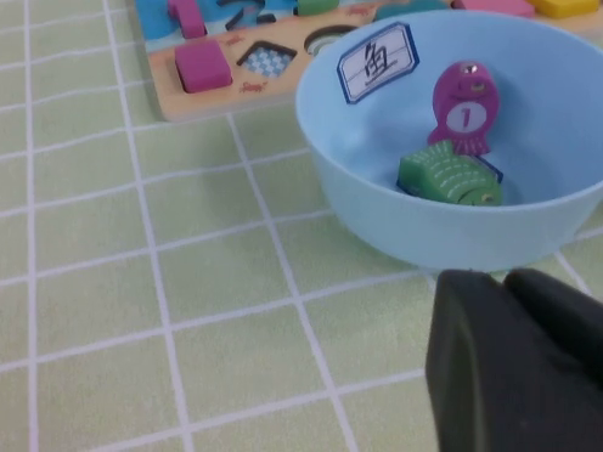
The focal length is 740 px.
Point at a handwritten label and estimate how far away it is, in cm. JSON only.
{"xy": [385, 56], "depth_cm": 31.6}
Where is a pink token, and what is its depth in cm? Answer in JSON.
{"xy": [466, 100], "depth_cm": 29.0}
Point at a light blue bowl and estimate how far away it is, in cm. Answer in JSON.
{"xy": [545, 139], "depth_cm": 29.9}
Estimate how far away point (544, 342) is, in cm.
8.9
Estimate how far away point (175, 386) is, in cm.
24.5
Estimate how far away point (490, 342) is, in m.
0.088
